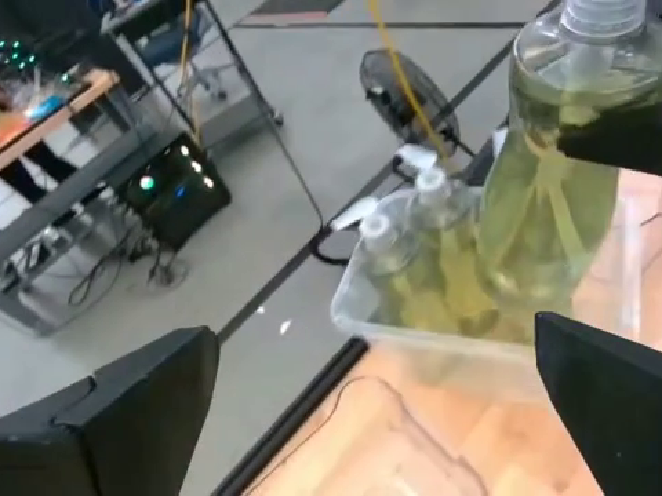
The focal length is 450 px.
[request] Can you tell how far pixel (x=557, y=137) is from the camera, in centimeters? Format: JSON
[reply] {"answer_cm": 20.3}
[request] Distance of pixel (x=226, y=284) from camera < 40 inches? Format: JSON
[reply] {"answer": false}
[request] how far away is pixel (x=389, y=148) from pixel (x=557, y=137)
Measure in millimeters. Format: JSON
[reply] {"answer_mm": 2212}
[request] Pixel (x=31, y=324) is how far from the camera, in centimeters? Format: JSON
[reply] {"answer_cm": 243.4}
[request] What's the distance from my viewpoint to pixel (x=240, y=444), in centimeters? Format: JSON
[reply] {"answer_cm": 156.7}
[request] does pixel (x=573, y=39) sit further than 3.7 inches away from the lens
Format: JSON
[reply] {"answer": true}
